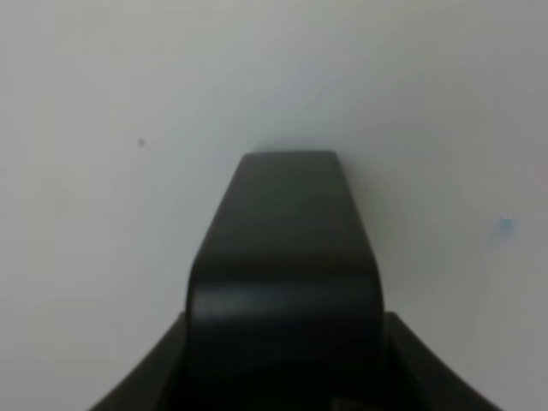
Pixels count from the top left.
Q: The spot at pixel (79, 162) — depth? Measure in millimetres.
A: Approximately 188 millimetres
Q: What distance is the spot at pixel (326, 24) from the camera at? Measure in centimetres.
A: Approximately 16.5 centimetres
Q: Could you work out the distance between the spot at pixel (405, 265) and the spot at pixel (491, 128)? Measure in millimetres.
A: Approximately 56 millimetres
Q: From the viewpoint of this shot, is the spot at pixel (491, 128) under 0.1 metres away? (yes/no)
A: No
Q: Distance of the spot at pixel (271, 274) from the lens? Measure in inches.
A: Approximately 3.8 inches
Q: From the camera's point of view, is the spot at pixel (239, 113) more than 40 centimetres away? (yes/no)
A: No
